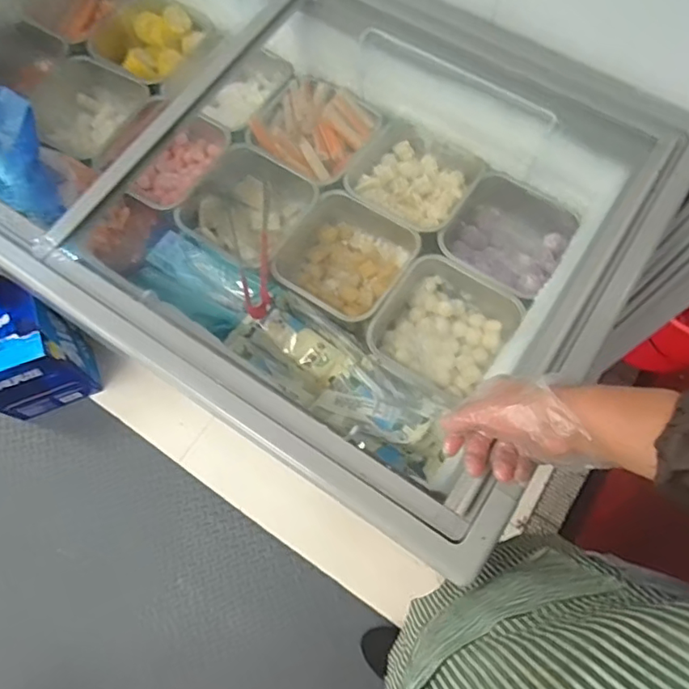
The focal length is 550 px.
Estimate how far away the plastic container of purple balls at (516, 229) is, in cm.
83.4
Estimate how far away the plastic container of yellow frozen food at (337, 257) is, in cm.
82.7
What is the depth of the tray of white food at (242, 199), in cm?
85.8
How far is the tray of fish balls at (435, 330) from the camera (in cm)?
77.6
